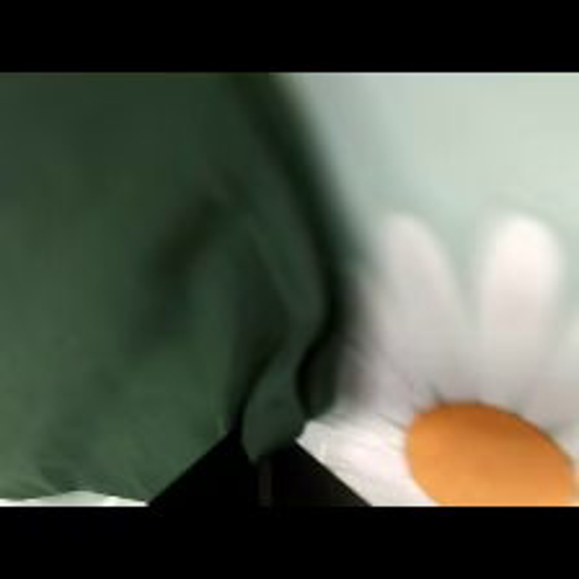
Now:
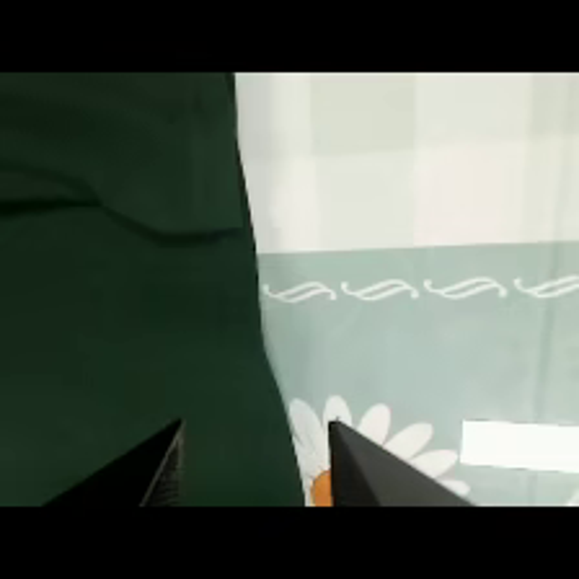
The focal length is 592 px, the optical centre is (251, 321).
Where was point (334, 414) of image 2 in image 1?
[386, 299]
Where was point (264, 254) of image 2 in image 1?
out of view
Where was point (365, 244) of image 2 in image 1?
out of view
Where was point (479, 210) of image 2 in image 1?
out of view
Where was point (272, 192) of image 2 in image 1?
out of view
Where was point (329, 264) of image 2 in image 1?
out of view
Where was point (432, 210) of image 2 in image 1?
out of view
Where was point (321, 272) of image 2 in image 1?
out of view
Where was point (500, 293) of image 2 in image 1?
out of view
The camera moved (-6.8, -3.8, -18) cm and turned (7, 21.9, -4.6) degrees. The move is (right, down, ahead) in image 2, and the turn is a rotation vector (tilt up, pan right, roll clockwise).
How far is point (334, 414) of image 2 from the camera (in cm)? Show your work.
Same point in image 1: (386, 299)
Lens distortion: small
Corrected for the turn = (386, 299) rotated by (-7, -21.9, 4.6) degrees = (155, 374)
Parallax in x = 155 - 334 = -179 px
Pixels from centre = 155 - 251 = -96 px
Depth = (focal length × move right - pixels from centre × move ahead) / parallax = (592 × (-6.8) - (-96) × (-18)) / (-179) = (-4025.6 - 1728) / (-179) = -5753.6 / (-179) = 32.1 cm
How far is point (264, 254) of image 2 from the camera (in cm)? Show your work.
Same point in image 1: out of view, so can't triangulate
Estimated depth ≈ 28.8 cm
